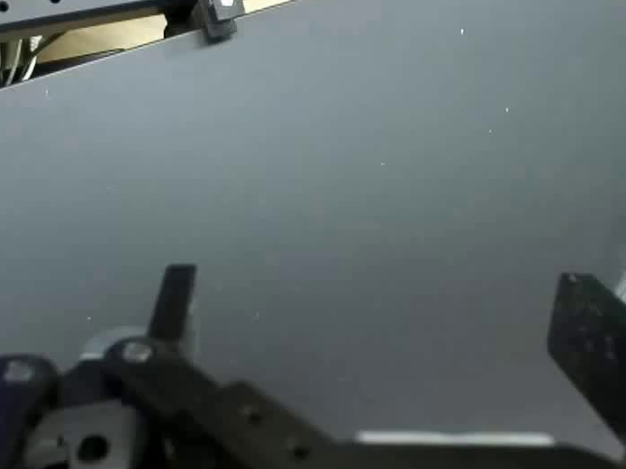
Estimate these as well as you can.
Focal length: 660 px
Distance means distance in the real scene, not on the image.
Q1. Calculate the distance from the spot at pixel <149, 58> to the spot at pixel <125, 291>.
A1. 5.9 inches.

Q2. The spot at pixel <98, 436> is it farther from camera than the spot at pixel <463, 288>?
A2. No.

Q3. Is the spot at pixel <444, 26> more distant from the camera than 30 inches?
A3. No.

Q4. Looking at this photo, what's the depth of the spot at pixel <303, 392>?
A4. 18.0 inches.

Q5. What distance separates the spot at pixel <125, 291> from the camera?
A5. 16.2 inches.

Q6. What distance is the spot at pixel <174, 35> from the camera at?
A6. 16.3 inches.

